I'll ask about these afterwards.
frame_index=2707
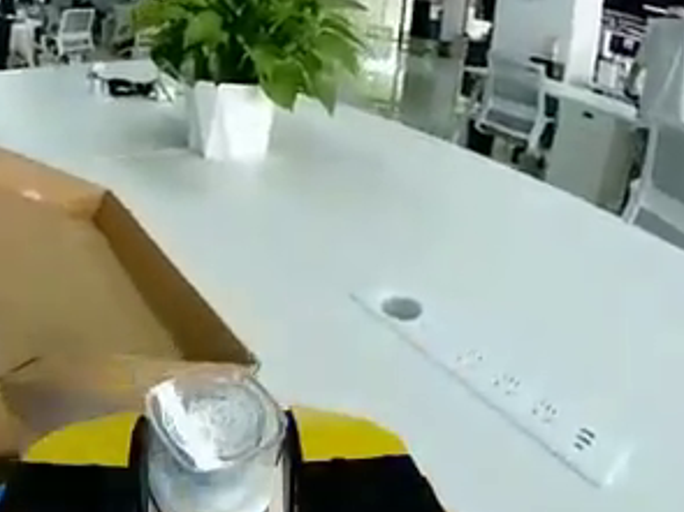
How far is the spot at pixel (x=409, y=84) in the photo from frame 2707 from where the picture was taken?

547.7 cm from the camera.

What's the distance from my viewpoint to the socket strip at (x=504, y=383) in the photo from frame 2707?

That's 38.8 cm.

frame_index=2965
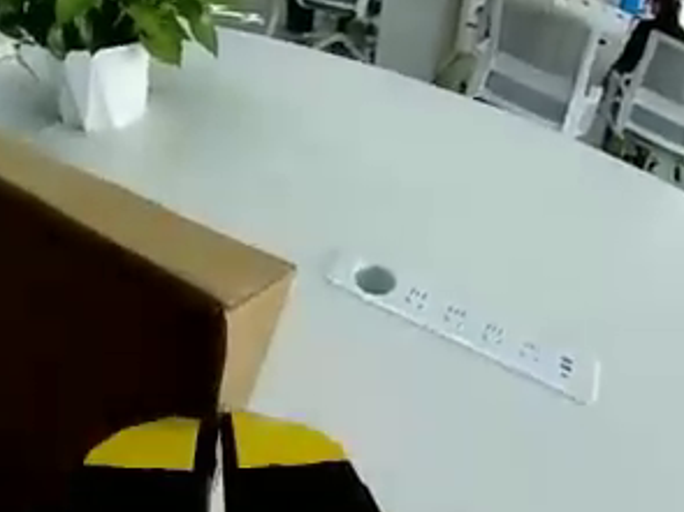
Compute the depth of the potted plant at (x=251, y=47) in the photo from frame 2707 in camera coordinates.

Around 64.7 cm.

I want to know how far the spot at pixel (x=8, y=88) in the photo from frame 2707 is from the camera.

I'd say 109.3 cm.

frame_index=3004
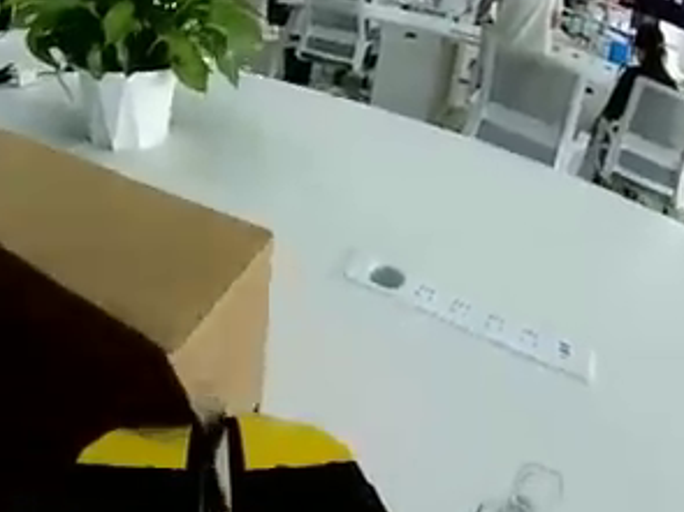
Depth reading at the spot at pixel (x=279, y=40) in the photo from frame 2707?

Roughly 66.9 cm.

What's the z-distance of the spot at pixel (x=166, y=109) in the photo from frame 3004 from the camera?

Roughly 69.4 cm from the viewpoint.

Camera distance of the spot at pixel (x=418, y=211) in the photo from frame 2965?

The spot at pixel (x=418, y=211) in the photo from frame 2965 sits about 58.4 cm away.

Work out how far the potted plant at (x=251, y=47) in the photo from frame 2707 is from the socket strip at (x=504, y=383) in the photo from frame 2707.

It's about 54.7 cm.

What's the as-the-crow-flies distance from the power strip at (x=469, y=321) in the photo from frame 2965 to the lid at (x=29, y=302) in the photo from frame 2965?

Straight line: 39.0 cm.

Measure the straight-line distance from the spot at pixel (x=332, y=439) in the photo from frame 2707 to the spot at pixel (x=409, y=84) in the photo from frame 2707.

Straight line: 580.2 cm.

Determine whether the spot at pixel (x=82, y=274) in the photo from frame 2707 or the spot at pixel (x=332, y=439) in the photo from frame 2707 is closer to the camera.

Looks like the spot at pixel (x=332, y=439) in the photo from frame 2707.

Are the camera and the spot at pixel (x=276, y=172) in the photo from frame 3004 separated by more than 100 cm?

No

